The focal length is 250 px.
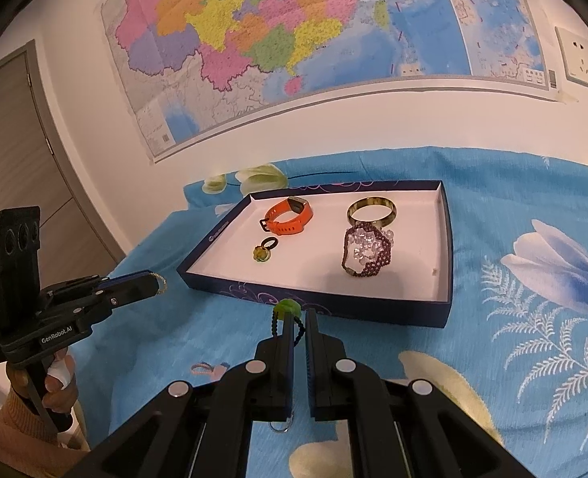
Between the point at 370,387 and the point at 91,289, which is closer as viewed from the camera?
the point at 370,387

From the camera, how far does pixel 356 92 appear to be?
1.047 ft

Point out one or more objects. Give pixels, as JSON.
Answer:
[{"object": "green-beaded ring", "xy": [286, 307]}]

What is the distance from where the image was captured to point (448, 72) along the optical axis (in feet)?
0.766

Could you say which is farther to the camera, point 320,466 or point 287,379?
point 320,466

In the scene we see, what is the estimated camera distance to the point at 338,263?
0.814ft

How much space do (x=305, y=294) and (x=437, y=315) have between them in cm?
10.3

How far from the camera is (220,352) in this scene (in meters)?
0.203

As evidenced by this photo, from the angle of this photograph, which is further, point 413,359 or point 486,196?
point 486,196

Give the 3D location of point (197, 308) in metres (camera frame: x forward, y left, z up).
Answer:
(0.262, 0.112, -0.078)

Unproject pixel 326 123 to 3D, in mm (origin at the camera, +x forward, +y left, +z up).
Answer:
(374, -53, 191)

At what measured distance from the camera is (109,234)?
1.101 m

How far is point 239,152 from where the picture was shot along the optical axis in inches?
19.26

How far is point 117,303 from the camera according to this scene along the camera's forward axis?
145mm

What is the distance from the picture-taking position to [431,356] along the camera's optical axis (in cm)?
13.8

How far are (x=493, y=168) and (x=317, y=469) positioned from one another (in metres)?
0.402

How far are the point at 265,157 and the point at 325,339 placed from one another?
432mm

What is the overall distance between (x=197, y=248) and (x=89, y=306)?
199 mm
